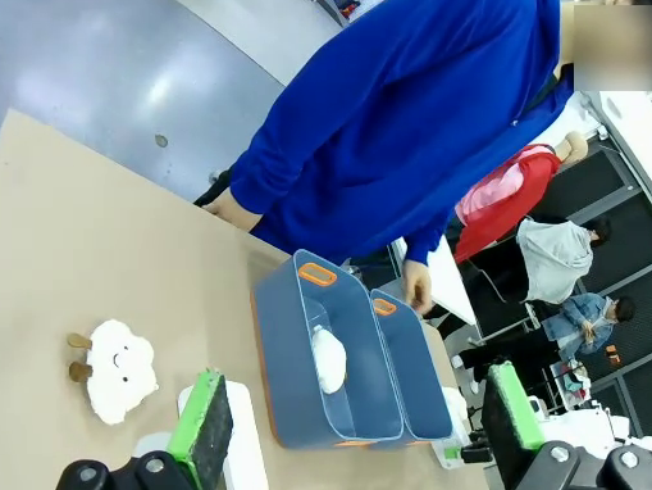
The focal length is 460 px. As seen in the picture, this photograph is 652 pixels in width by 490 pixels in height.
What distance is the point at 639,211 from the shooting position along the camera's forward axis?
13.824 feet

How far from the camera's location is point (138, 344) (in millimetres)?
438

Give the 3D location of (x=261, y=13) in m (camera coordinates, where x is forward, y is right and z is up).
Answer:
(3.498, -0.549, 1.899)

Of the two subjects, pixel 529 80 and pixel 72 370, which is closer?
pixel 72 370

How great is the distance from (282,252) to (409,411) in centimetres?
40.0

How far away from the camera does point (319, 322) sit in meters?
0.788

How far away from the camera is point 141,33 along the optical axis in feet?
6.946

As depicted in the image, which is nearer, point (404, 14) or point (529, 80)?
point (404, 14)

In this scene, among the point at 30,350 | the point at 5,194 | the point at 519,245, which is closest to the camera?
the point at 30,350

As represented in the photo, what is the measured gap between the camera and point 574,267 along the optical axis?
3024 mm

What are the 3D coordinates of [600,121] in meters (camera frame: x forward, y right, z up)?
(4.962, 3.384, 1.571)

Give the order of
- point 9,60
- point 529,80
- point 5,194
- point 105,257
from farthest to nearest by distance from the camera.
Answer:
point 9,60, point 529,80, point 105,257, point 5,194

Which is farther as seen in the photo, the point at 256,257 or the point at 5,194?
the point at 256,257

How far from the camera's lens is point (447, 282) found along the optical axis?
5.642ft

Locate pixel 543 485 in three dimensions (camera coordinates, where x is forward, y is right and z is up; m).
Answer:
(0.079, 0.044, -0.049)

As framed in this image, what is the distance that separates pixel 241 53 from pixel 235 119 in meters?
0.763

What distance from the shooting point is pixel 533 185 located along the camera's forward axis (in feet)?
8.114

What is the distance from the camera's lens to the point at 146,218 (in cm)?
57.7

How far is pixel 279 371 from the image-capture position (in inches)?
23.47

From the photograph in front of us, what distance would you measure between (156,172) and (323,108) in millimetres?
1391

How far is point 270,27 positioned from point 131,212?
342.7cm

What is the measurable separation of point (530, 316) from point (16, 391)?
15.340ft

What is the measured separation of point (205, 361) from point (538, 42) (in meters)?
0.631
